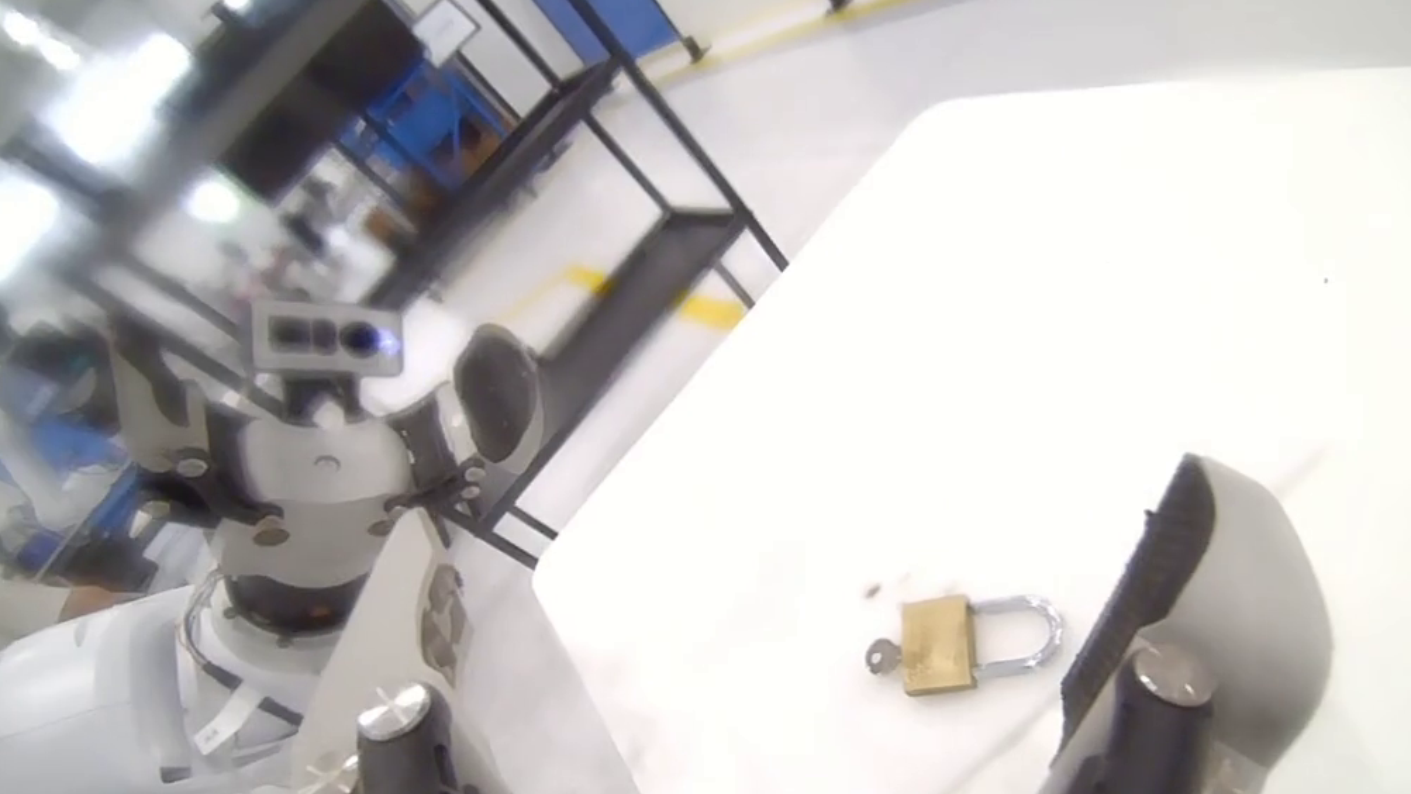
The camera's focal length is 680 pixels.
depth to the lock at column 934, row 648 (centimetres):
32.2
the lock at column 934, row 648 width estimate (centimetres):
4.4
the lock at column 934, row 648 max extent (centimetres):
9.7
